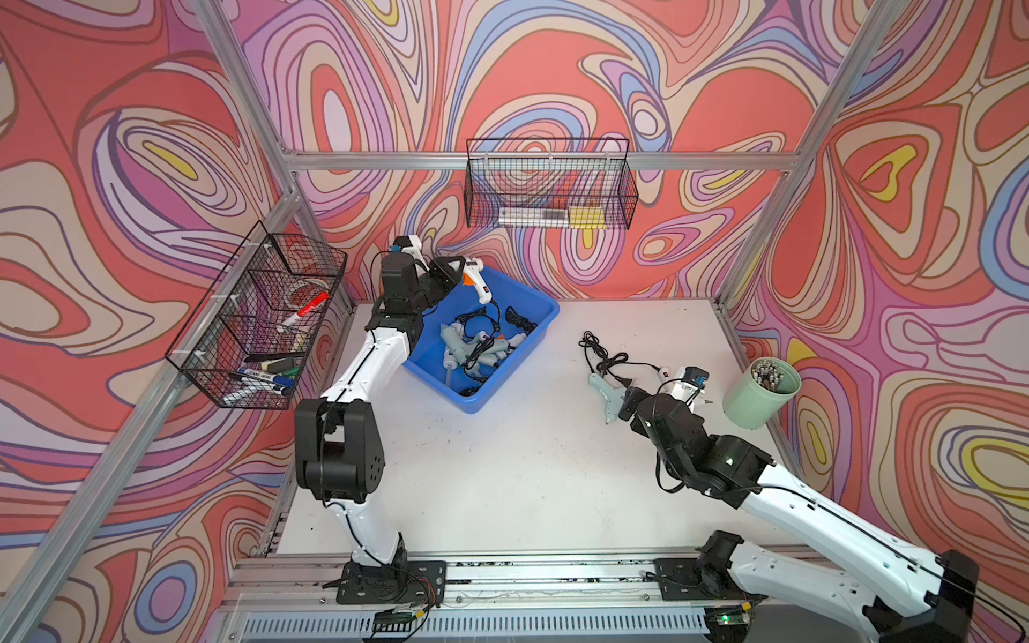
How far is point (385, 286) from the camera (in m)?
0.671
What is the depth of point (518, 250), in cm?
113.5
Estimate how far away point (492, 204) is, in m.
1.027
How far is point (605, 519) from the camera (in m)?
0.826
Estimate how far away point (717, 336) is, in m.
1.149
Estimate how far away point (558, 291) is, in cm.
124.4
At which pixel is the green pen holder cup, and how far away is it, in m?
(765, 387), 0.847 m
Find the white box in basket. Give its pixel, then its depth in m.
(542, 217), 0.848 m
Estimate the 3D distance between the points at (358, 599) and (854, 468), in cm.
99.9
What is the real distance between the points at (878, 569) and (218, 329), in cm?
97.7
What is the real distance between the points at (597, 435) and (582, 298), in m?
0.487
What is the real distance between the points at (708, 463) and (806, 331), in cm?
59.2
